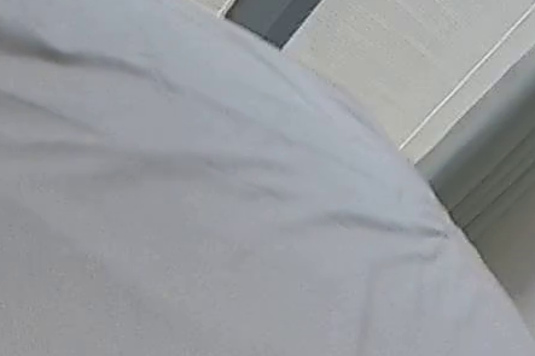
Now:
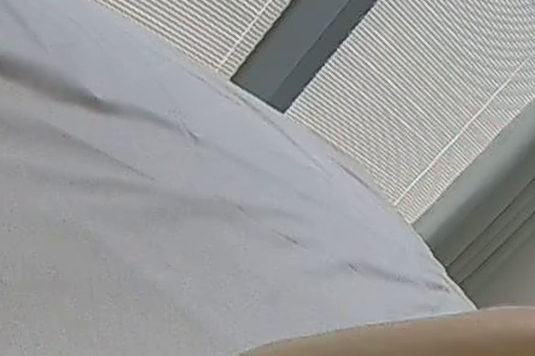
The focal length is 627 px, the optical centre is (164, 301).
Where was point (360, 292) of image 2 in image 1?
[345, 244]
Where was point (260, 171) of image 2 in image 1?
[245, 114]
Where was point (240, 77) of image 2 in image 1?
[237, 9]
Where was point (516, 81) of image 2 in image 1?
[534, 11]
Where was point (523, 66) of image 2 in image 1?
out of view
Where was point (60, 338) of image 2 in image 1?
out of view
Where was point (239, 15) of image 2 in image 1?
out of view
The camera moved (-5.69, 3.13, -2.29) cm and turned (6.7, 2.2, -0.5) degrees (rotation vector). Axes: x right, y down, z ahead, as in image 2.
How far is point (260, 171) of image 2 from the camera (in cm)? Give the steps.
In image 1: (245, 114)
Lens distortion: small
With the camera's turn undone = (245, 114) rotated by (-6.7, -2.2, 0.5) degrees = (220, 193)
Shift in x = 220 − 260 = -40 px
Pixels from centre = 220 − 164 = 56 px
Depth = (focal length × move right − pixels from centre × move ahead) ÷ shift = (627 × (-5.69) − 56 × (-2.29)) ÷ (-40) = (-3567.63 − (-128.24)) ÷ (-40) = -3439.39 ÷ (-40) = 86.0 cm
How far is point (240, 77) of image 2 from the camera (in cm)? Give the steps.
In image 1: (237, 9)
Lens distortion: too large to triangulate
Depth ≈ 147.9 cm
